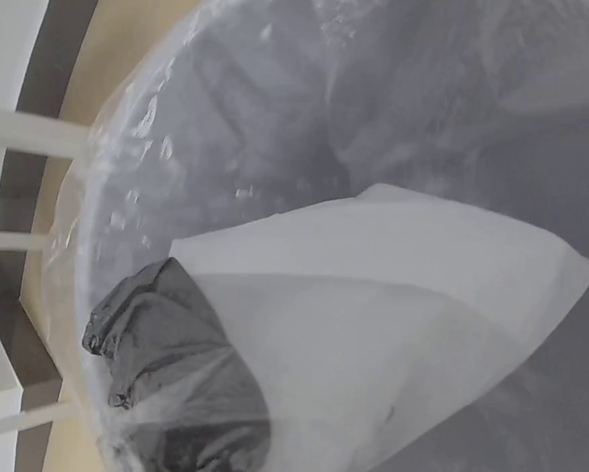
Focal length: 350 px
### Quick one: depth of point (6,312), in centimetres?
61.9 cm.

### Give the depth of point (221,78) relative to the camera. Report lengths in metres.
0.127 m.

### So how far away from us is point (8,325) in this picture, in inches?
23.2 in.

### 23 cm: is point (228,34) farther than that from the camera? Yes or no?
No.

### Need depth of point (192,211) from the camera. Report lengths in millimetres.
156 mm.

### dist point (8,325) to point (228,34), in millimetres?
823 mm.

